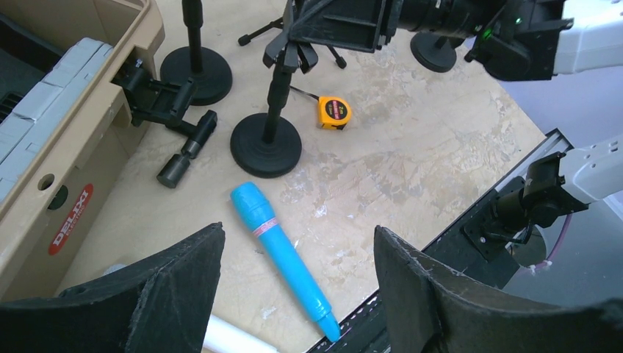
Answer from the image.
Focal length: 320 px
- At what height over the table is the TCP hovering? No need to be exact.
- The tips are 297 mm up.
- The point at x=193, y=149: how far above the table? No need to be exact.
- It's 21 mm up.
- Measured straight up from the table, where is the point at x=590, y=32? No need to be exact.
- Its height is 309 mm.
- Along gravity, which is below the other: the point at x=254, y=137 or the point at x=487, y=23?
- The point at x=254, y=137 is lower.
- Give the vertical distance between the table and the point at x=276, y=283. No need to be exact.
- It's 0 mm up.
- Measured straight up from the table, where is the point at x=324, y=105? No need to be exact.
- It's 20 mm up.
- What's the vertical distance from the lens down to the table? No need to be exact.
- The camera is at 439 mm.
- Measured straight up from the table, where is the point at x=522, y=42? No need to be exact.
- Its height is 276 mm.
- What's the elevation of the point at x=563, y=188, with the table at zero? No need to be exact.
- Its height is 145 mm.
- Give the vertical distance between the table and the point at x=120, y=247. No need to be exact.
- It's 0 mm up.
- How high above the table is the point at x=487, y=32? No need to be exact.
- Its height is 263 mm.
